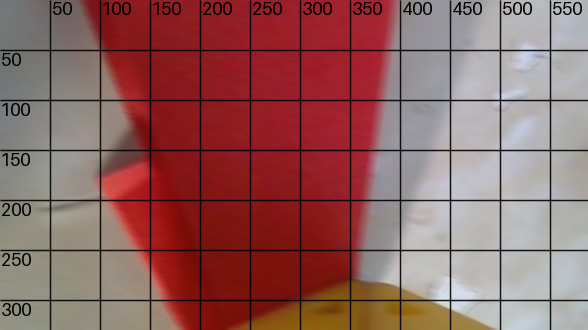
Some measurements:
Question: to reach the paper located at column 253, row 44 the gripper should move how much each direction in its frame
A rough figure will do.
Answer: 15 mm left, 51 mm up and 2 mm back to get there.

